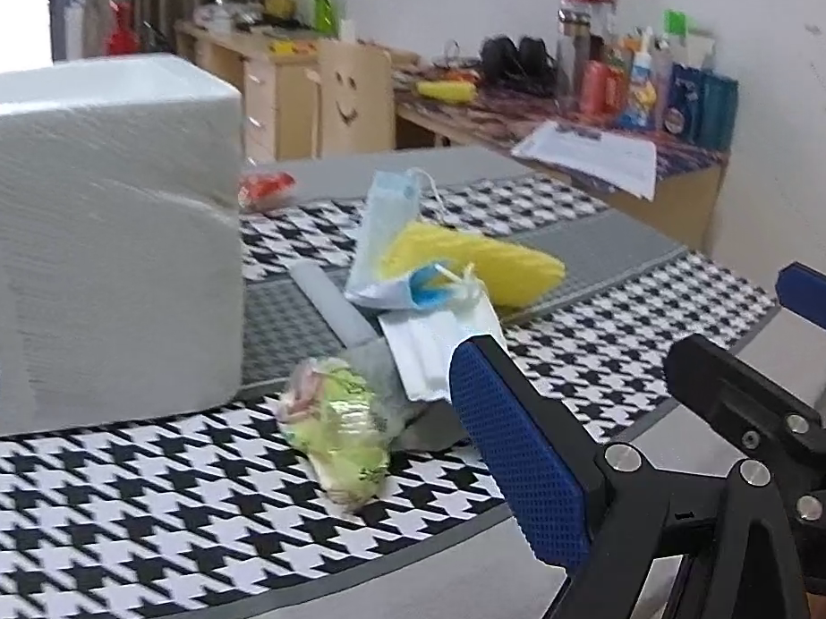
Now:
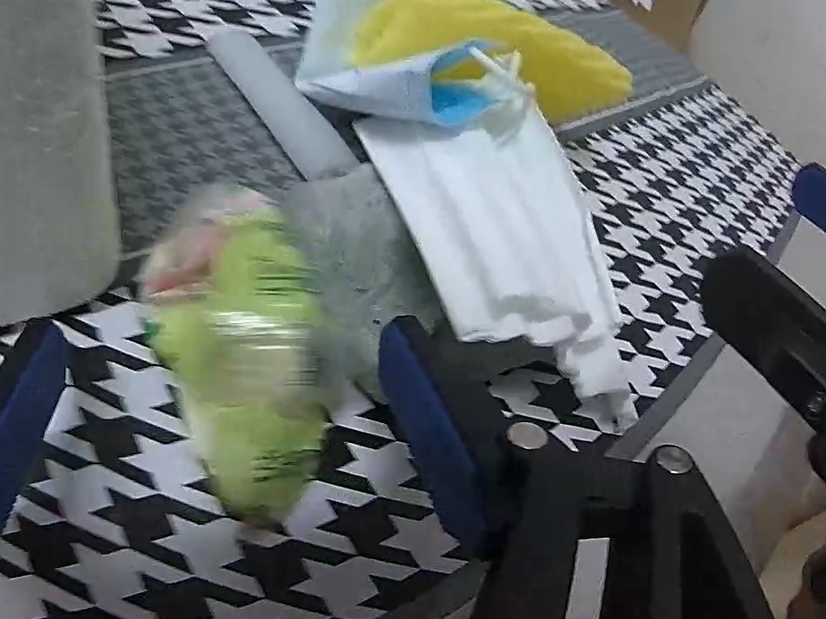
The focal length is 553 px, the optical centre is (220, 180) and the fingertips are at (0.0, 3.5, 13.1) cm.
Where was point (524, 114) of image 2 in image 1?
[478, 300]
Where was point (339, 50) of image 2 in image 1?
[371, 272]
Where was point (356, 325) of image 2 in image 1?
[384, 412]
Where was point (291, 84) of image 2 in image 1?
[341, 295]
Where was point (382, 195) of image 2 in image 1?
[387, 351]
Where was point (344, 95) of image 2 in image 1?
[370, 299]
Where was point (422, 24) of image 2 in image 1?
[415, 253]
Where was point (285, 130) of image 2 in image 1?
[336, 322]
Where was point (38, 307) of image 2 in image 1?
[191, 407]
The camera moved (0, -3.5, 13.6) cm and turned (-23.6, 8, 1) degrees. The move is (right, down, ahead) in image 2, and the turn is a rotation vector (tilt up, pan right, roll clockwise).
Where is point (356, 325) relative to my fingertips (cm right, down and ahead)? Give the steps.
Same point in image 1: (384, 412)
Lens distortion: too large to triangulate
Depth by eye ~ 14.0 cm
Right of the camera ~ 3.6 cm
Down from the camera ~ 3.8 cm
Offset = (right, down, depth) - fingertips = (3.6, 3.8, 14.0) - (0.0, 3.5, 13.1) = (3.6, 0.3, 0.9) cm
Between the fingers? maybe
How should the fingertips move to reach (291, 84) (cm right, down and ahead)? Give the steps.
Same point in image 1: (341, 295)
Lens distortion: too large to triangulate
Depth by eye ~ 22.9 cm
Right of the camera = (x - centre x) * depth / focal length = (291 - 220) * 22.9 / 553 = 2.9 cm
Down from the camera = (y - centre y) * depth / focal length = (84 - 180) * 22.9 / 553 = -4.0 cm
Offset = (right, down, depth) - fingertips = (2.9, -4.0, 22.9) - (0.0, 3.5, 13.1) = (2.9, -7.5, 9.8) cm
Between the fingers? no
